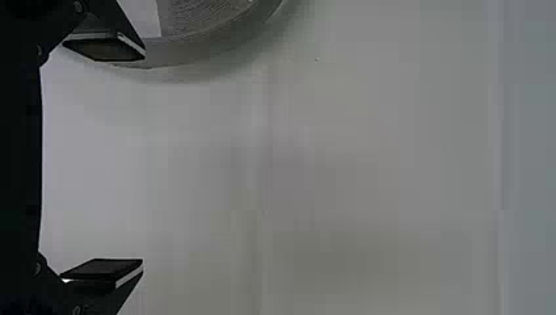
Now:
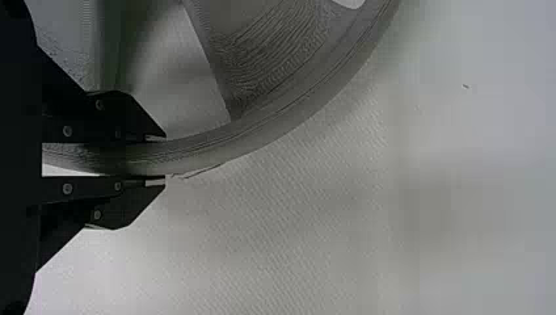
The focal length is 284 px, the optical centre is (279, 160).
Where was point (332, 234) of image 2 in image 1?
[220, 132]
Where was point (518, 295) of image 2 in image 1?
[329, 188]
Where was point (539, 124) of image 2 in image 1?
[354, 90]
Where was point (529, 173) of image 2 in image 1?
[344, 117]
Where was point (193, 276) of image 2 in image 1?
[119, 146]
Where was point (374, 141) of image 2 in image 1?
[256, 80]
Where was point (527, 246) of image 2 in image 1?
[338, 159]
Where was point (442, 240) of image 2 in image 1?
[288, 148]
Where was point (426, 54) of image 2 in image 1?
[296, 36]
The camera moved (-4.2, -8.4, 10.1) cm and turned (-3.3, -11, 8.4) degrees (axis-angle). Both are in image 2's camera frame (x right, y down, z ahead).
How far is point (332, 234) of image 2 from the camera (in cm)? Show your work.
In image 1: (220, 132)
Lens distortion: small
With the camera's turn undone = (220, 132) rotated by (3.3, 11, -8.4) degrees = (270, 121)
Disparity in y = 121 − 234 = -113 px
Pixels from centre = 121 − 160 = -39 px
Depth = (focal length × move down − pixels from centre × move ahead) / disparity = (284 × (-8.4) − (-39) × 10.1) / (-113) = (-2385.6 − (-393.9)) / (-113) = -1991.7 / (-113) = 17.6 cm
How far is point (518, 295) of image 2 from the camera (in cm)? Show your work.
In image 1: (329, 188)
Lens distortion: small
With the camera's turn undone = (329, 188) rotated by (3.3, 11, -8.4) degrees = (390, 161)
Disparity in y = 161 − 295 = -134 px
Pixels from centre = 161 − 160 = 1 px
Depth = (focal length × move down − pixels from centre × move ahead) / disparity = (284 × (-8.4) − 1 × 10.1) / (-134) = (-2385.6 − 10.1) / (-134) = -2395.7 / (-134) = 17.9 cm
